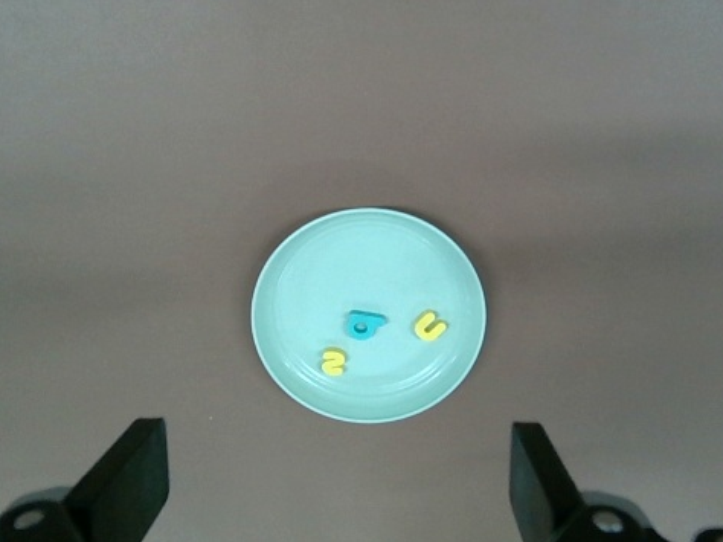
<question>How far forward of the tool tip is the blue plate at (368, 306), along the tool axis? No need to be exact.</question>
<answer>14 inches</answer>
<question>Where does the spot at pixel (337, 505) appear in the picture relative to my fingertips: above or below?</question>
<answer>Below</answer>
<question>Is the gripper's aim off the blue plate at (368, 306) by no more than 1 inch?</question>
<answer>Nope</answer>
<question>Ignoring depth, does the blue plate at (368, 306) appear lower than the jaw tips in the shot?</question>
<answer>Nope</answer>
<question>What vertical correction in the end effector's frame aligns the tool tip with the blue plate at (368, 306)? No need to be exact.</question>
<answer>Down: 2 inches</answer>
